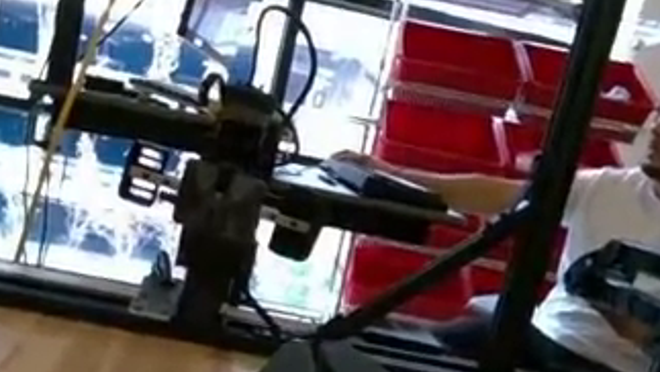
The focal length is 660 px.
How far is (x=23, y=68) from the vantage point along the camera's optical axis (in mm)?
2285

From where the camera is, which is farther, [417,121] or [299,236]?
[417,121]

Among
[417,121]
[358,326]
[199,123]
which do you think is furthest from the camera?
[417,121]

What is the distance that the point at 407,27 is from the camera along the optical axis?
209.6cm

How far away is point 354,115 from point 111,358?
1900mm

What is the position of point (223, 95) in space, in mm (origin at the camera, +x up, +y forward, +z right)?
(86, 638, -103)

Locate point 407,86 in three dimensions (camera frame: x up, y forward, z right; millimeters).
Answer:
(289, 2055, 222)

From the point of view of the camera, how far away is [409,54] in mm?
2060

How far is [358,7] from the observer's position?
2.434 meters

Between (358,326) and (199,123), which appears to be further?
(358,326)

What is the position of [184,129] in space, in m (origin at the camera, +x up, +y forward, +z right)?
(0.052, 0.620, -0.138)

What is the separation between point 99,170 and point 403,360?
1801mm

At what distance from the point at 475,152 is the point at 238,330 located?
147.1 centimetres

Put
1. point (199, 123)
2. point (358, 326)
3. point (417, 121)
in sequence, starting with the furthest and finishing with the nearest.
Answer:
point (417, 121), point (358, 326), point (199, 123)

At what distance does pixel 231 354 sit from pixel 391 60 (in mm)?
1550

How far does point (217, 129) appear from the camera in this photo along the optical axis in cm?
62.1

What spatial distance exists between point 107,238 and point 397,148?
1.082m

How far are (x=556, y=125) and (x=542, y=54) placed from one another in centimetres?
145.0

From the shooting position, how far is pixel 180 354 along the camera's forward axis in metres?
0.657

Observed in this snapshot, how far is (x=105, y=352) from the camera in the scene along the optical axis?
610 mm

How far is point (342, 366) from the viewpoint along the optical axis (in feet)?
0.296

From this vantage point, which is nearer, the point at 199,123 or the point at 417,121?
the point at 199,123

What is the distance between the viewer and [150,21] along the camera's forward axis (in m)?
2.239
